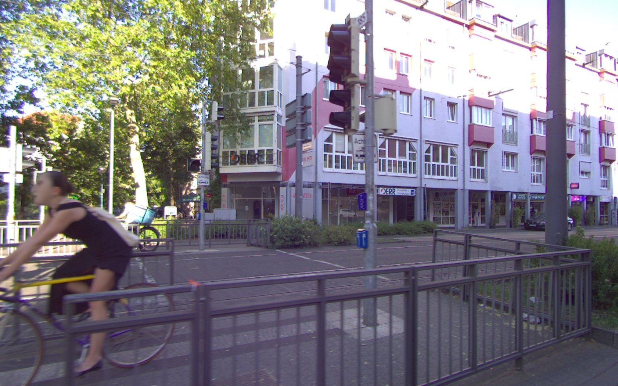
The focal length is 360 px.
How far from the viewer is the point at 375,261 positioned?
8.92m

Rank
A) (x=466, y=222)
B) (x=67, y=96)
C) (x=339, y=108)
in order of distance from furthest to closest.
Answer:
(x=466, y=222)
(x=67, y=96)
(x=339, y=108)

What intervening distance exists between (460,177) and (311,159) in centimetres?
1454

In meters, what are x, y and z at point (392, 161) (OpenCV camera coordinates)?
(5.87, -2.12, 25.81)

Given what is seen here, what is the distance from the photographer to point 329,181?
24.7 meters

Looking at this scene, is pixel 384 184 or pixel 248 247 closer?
pixel 248 247

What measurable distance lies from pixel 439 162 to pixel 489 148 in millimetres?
6116

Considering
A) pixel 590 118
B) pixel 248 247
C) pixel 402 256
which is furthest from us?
pixel 590 118

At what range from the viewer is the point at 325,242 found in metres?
12.9

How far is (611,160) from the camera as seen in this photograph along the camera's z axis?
138 feet

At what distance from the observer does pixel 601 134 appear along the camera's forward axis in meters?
39.8

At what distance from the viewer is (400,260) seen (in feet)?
30.3

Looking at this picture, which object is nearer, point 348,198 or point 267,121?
point 267,121

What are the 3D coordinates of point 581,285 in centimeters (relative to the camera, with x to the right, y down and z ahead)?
(364, 120, 497)

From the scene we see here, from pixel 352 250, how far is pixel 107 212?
8.74 meters

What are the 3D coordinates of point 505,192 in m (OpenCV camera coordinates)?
(17.04, -0.05, 32.07)

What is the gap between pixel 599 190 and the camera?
40529 millimetres

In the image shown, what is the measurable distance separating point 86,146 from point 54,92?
607 inches

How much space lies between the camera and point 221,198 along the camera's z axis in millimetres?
22155

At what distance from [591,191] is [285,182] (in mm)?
36375

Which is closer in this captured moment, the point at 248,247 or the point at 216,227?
the point at 248,247

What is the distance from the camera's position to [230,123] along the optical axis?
21.3 meters

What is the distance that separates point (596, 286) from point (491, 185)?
28.5 meters
